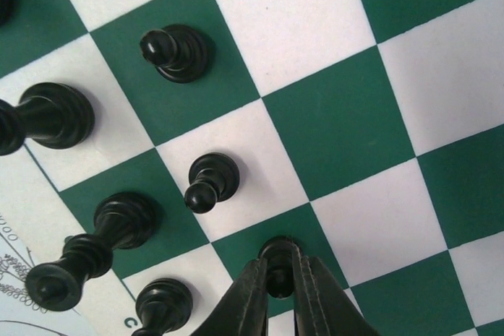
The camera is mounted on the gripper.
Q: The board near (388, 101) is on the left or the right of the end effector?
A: right
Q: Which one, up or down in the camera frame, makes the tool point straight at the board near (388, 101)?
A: up
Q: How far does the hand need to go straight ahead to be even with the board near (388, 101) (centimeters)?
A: around 2.2 cm
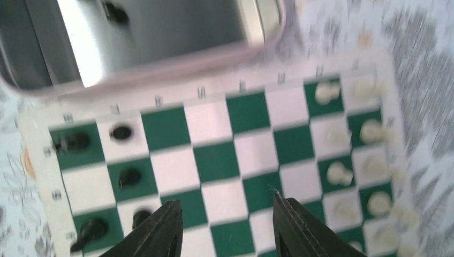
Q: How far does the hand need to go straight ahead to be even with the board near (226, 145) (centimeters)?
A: around 10.8 cm
